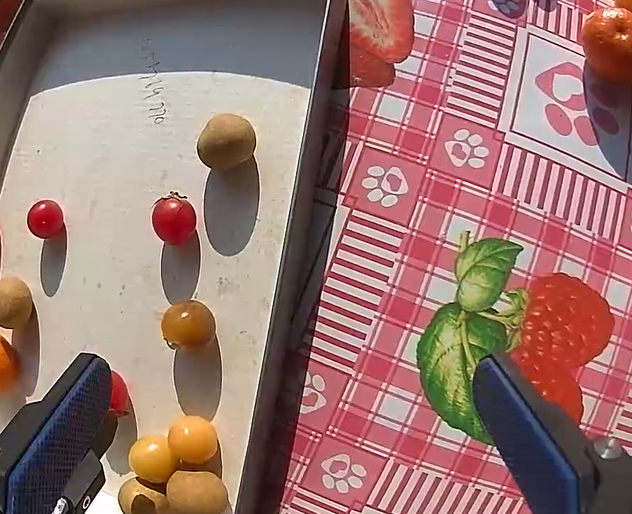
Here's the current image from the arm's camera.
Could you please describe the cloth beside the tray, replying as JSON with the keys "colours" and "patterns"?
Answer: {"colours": ["red", "pink", "white"], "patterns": ["checks", "stripes", "paw prints", "fruit"]}
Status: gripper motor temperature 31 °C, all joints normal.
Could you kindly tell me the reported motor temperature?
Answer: 31 °C
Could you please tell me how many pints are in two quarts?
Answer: Four pints
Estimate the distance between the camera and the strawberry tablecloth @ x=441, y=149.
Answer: 179 mm
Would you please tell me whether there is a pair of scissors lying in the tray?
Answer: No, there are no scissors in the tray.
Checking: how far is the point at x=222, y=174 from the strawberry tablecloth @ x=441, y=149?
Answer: 99 mm
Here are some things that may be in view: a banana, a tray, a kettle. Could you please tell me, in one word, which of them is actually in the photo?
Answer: Tray
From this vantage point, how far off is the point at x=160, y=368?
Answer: 184 mm
